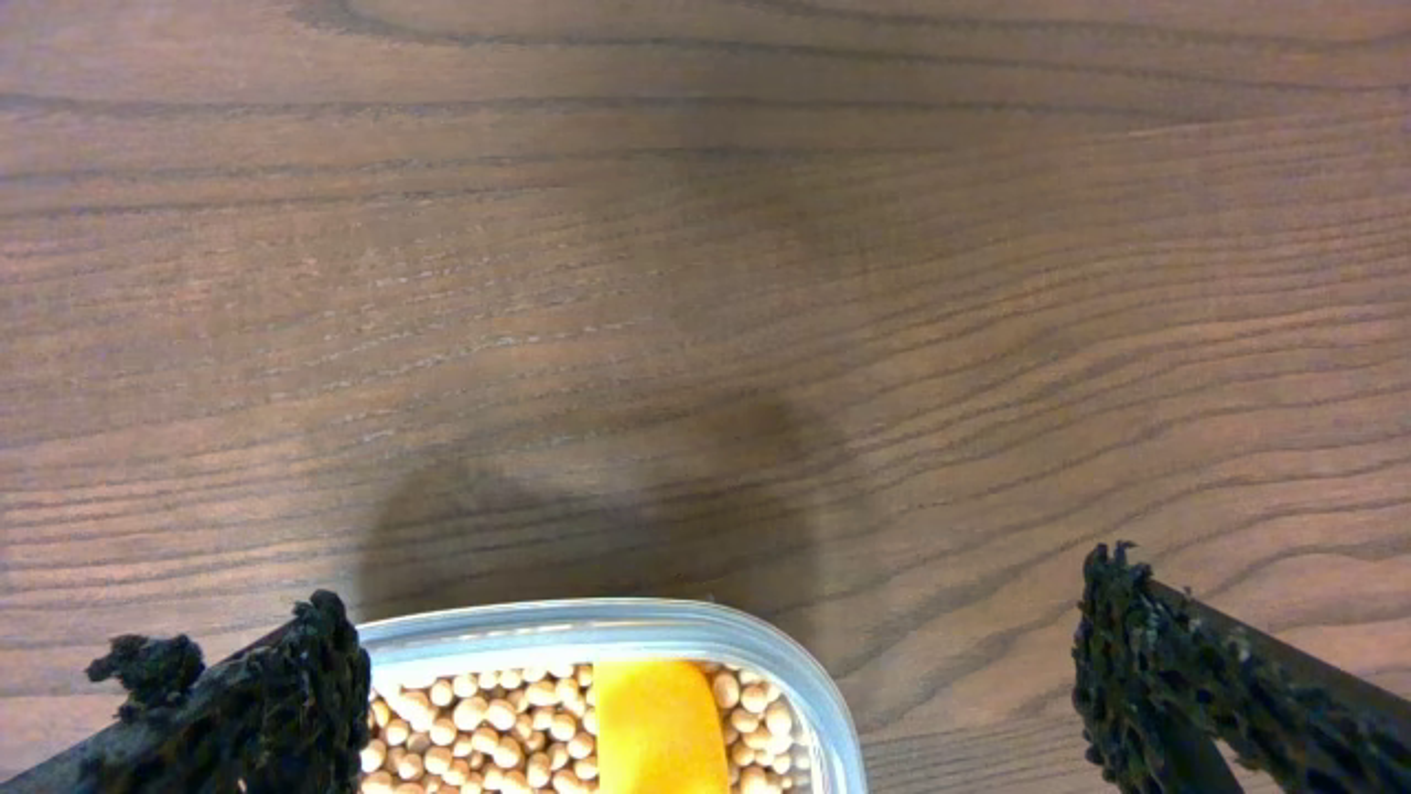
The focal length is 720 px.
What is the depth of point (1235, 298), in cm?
23.9
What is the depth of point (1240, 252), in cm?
23.9
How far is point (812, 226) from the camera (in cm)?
23.2
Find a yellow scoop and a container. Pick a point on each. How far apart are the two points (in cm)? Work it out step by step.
Yellow scoop: at (658, 720), depth ≈ 16.6 cm
Container: at (424, 647), depth ≈ 15.9 cm
Offset in the image plane ≈ 5.5 cm
Depth offset = 16.6 − 15.9 = 0.7 cm
Straight-line distance = √(offset in the image plane² + depth offset²) = √(5.5² + 0.7²) = 5.5 cm
